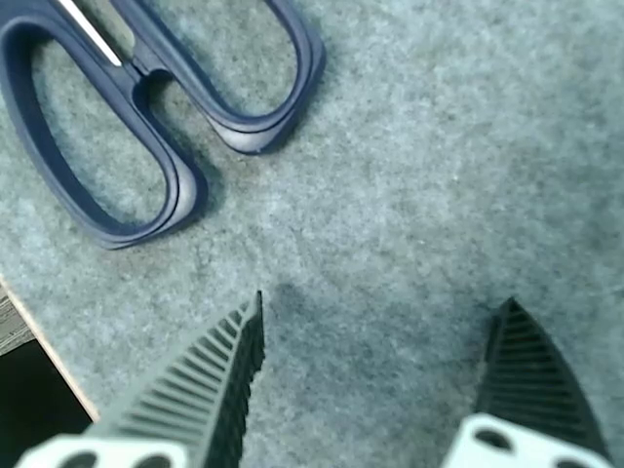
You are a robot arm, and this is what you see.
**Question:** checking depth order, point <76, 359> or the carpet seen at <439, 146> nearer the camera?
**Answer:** The carpet seen at <439, 146>

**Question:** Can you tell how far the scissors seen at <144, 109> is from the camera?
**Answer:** 11.1 cm

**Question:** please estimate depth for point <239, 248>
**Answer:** 12.0 cm

